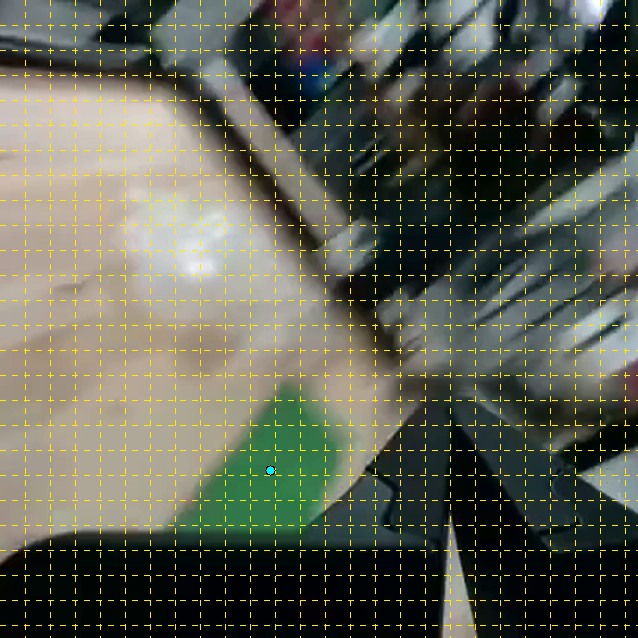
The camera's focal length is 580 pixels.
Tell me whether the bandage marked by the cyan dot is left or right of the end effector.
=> left
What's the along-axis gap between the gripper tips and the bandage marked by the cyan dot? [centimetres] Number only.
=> 29.9
